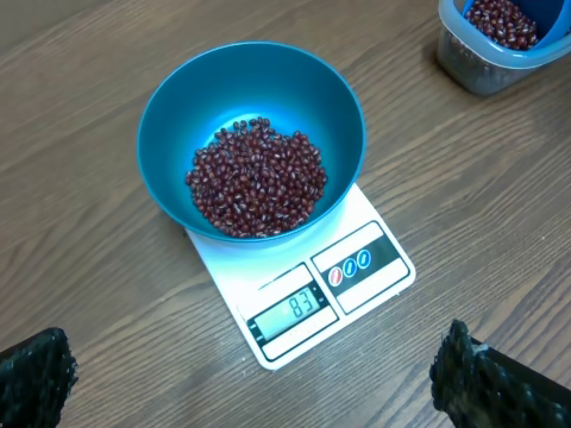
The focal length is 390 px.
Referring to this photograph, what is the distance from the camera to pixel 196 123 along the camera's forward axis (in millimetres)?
333

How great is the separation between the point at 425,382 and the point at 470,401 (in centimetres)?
25.8

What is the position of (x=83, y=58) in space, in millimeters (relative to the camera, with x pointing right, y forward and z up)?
(-237, 437, 182)

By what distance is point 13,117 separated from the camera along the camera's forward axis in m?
0.407

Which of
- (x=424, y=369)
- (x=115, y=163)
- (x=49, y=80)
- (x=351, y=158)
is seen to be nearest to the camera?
(x=351, y=158)

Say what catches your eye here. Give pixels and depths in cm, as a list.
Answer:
- white scale (355, 265): 33.1 cm
- blue bowl (176, 107): 30.8 cm

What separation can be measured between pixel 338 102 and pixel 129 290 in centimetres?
24.3

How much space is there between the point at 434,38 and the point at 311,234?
0.918 ft

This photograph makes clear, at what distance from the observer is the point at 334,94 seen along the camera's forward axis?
1.011 ft

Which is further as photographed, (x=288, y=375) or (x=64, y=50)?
(x=64, y=50)

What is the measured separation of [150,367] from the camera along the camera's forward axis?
317 mm

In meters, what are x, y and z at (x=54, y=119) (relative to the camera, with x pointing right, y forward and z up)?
(-0.254, 0.406, 0.104)

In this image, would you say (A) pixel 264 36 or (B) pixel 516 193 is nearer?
(B) pixel 516 193

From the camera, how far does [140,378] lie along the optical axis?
0.314 m

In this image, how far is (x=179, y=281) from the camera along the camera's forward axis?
34.4 cm

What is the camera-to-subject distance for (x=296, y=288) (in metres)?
0.324

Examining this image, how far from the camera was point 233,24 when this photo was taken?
45.2cm

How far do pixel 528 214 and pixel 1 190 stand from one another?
0.515 metres
